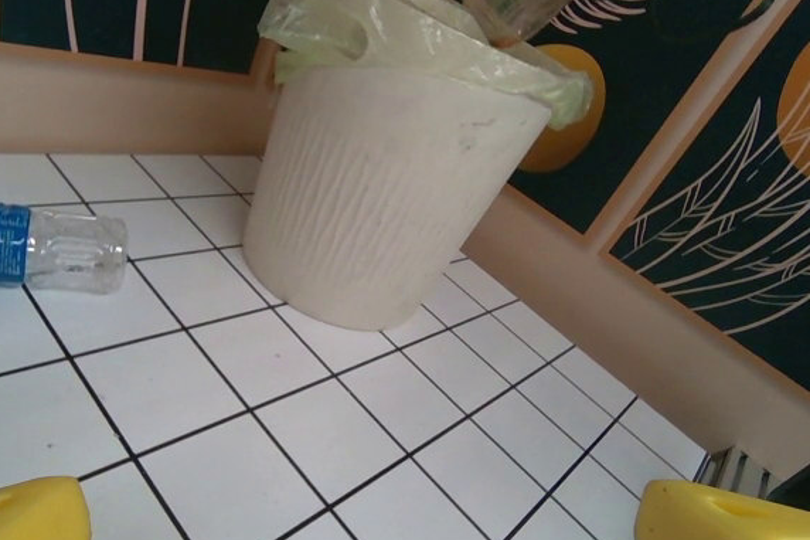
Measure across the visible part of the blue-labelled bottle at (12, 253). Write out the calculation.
True size ≈ 6.1 cm
Endpoints: (9, 284), (18, 205)
Apparent size = √((18 − 9)² + (284 − 205)²) = 80 px
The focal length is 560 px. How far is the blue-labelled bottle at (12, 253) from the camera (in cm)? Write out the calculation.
Distance = focal length × true size ÷ apparent size = 560 × 6.1 ÷ 80 = 42.7 cm
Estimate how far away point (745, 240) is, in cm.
67.5
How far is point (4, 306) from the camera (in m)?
0.431
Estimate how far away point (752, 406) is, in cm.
70.1
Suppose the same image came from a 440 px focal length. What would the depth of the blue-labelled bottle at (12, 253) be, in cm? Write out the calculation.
Distance = focal length × true size ÷ apparent size = 440 × 6.1 ÷ 80 = 33.5 cm
